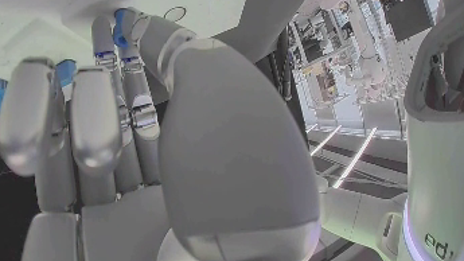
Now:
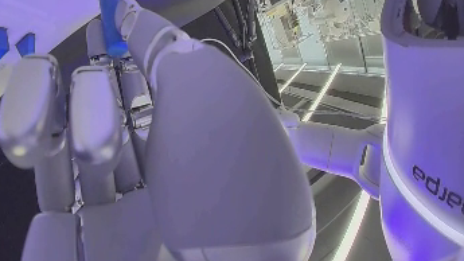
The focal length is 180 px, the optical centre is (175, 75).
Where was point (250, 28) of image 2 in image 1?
[286, 89]
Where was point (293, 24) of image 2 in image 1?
[330, 84]
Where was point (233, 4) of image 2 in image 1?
[270, 63]
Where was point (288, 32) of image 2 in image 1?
[324, 92]
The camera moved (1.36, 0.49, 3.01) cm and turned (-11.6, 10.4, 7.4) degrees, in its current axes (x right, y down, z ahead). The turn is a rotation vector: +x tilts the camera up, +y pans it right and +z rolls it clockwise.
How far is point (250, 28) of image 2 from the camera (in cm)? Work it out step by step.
Match in image 1: (286, 89)
Lens distortion: too large to triangulate
Depth ≈ 60.9 cm
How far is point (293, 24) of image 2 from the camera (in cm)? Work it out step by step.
Match in image 1: (330, 84)
Lens distortion: too large to triangulate
Depth ≈ 263.9 cm
